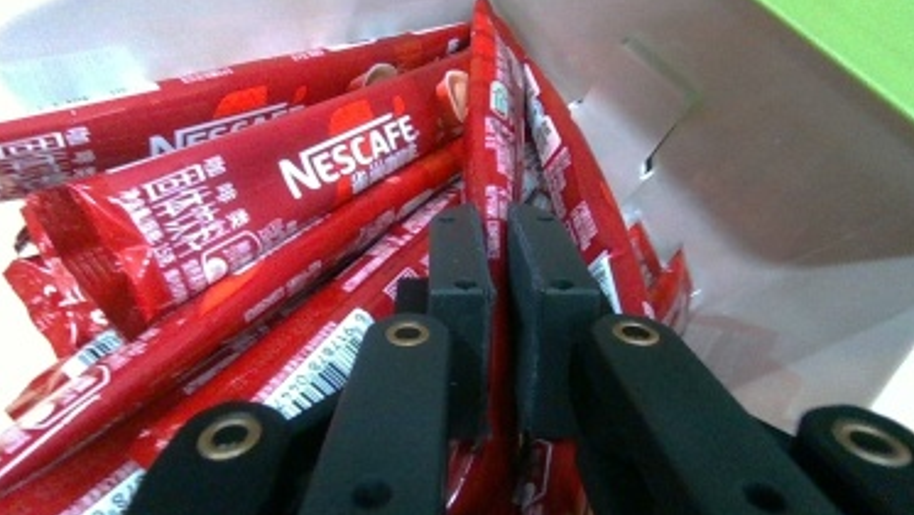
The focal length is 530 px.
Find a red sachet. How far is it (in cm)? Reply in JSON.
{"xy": [155, 226], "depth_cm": 9.0}
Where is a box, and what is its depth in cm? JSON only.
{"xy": [775, 172], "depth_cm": 13.2}
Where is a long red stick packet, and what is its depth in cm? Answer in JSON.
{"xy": [133, 376], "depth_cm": 8.5}
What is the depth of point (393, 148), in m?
0.127
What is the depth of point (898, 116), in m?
0.079
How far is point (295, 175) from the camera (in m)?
0.109
